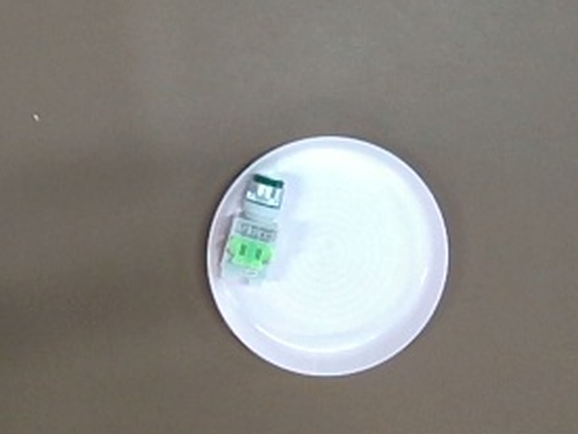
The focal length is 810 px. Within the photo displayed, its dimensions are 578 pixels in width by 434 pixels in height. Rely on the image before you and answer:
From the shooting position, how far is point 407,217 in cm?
64.0

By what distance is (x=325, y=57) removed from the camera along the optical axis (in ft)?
2.037

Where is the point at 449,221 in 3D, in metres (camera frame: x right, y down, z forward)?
(0.126, 0.003, 0.645)

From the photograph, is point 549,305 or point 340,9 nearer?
point 340,9

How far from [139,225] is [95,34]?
0.150 metres

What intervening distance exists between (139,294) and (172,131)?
13.0cm

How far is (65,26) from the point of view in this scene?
0.604 m

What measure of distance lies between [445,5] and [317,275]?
23.3cm

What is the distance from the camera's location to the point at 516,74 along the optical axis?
0.633 metres

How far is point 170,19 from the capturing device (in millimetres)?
609

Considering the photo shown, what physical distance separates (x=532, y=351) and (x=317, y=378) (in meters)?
0.175

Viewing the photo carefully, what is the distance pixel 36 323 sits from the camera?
0.634 metres

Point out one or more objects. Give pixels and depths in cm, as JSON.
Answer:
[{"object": "green switch", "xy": [260, 229], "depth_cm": 60.6}]

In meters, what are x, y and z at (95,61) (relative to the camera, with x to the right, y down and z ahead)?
(-0.148, -0.119, 0.609)

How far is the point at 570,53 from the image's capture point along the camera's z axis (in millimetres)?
634

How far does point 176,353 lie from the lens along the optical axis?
2.116 feet
